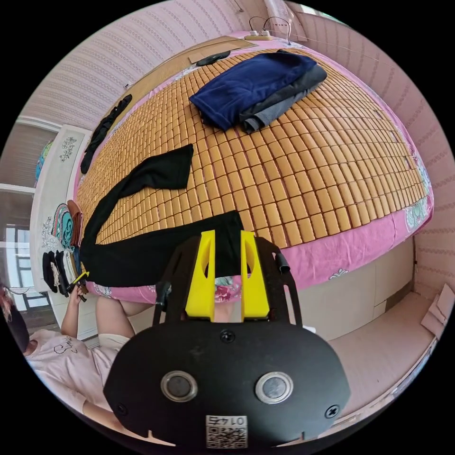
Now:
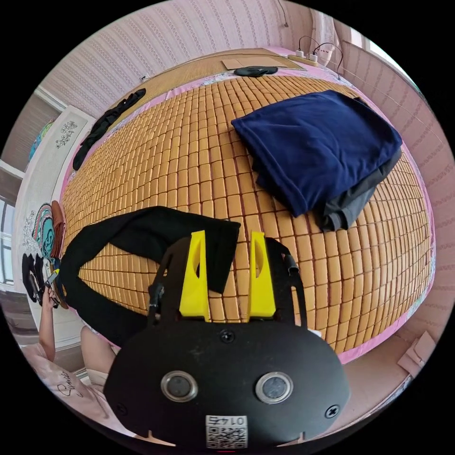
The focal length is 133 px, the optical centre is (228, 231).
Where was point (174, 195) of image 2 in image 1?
[159, 149]
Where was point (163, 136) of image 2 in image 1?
[150, 121]
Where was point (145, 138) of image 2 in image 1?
[138, 127]
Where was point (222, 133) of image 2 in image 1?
[185, 107]
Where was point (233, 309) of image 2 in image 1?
[193, 197]
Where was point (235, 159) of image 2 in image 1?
[193, 117]
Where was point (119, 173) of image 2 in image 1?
[123, 154]
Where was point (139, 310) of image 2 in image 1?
[138, 232]
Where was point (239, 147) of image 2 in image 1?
[195, 110]
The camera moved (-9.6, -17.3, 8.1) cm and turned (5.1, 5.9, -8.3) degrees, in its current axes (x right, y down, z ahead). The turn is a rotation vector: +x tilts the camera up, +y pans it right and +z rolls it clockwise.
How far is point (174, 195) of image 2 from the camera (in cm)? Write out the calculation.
Match in image 1: (159, 149)
Lens distortion: too large to triangulate
Estimated depth ≈ 23.3 cm
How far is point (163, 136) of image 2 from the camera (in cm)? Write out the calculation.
Match in image 1: (150, 121)
Lens distortion: too large to triangulate
Estimated depth ≈ 27.4 cm
